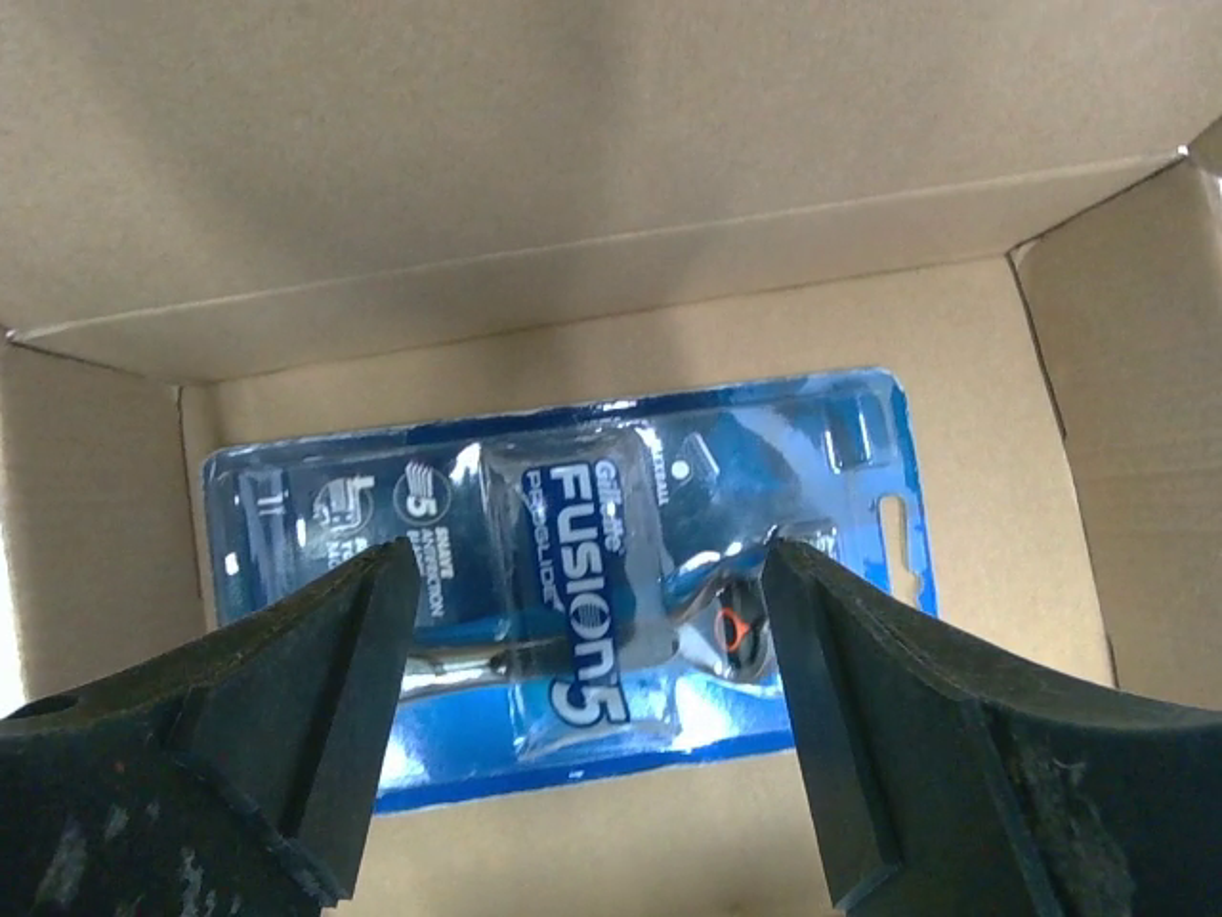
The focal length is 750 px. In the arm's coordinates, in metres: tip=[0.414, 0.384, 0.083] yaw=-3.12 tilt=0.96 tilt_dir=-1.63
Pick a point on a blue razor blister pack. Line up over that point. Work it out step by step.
Blue razor blister pack: pixel (587, 535)
Where the gripper would land: (578, 554)
Gap right in the image ≈ 0.002 m
Gap up in the image ≈ 0.005 m
Image right, in the arm's axes = (cos(yaw), sin(yaw)) = (cos(-3.12), sin(-3.12)) = (-1.000, -0.022)
Image up, in the arm's axes = (-sin(yaw), cos(yaw)) = (0.022, -1.000)
Move = gap right × image right + gap up × image up = 0.002 × (-1.000, -0.022) + 0.005 × (0.022, -1.000) = (-0.002, -0.005) m
New position = tip + move = (0.414, 0.384) + (-0.002, -0.005) = (0.412, 0.379) m
Distance to move = √((-0.002)² + (-0.005)²) = 0.005 m
Already lined up (within 0.02 m)? 0.005 < 0.02, so yes
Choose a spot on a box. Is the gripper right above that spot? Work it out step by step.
Box: pixel (302, 218)
Where the gripper would land: (578, 554)
Gap right in the image ≈ -0.051 m
Gap up in the image ≈ 0.062 m
Image right, in the arm's axes = (cos(yaw), sin(yaw)) = (cos(-3.12), sin(-3.12)) = (-1.000, -0.022)
Image up, in the arm's axes = (-sin(yaw), cos(yaw)) = (0.022, -1.000)
Move = gap right × image right + gap up × image up = -0.051 × (-1.000, -0.022) + 0.062 × (0.022, -1.000) = (0.052, -0.061) m
New position = tip + move = (0.414, 0.384) + (0.052, -0.061) = (0.466, 0.323) m
Distance to move = √(0.052² + (-0.061)²) = 0.080 m
Lined up (within 0.02 m)? 0.080 ≥ 0.02, so no
